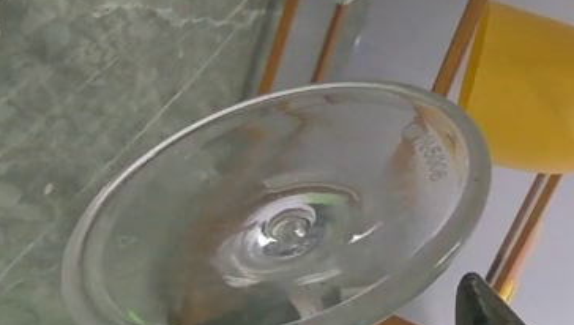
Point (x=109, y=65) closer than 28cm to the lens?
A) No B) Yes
A) No
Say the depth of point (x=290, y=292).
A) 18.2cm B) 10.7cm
B) 10.7cm
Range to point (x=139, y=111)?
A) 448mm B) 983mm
A) 448mm
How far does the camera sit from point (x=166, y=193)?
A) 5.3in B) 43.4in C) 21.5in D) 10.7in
A) 5.3in
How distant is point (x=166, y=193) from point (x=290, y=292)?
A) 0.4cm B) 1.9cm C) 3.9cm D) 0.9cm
C) 3.9cm
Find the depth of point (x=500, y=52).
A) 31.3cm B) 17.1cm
A) 31.3cm
